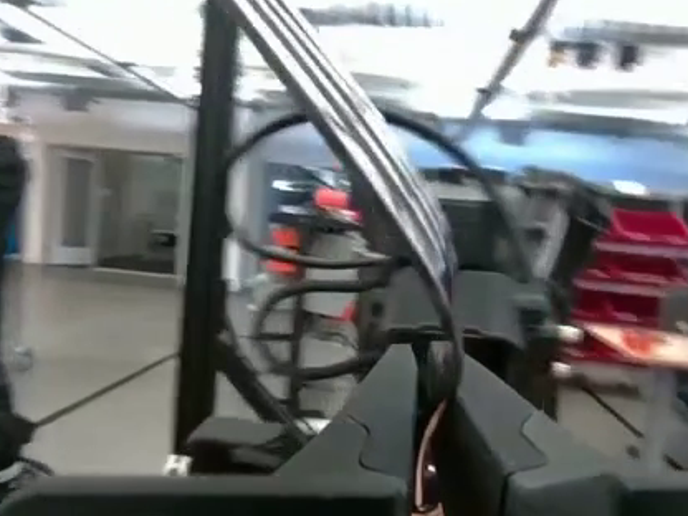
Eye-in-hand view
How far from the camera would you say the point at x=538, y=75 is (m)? About 3.896 meters.
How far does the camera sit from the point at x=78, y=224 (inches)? About 193.5 inches.
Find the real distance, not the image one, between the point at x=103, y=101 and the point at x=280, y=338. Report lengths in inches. About 136.0 inches.
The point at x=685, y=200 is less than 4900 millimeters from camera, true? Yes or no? Yes.
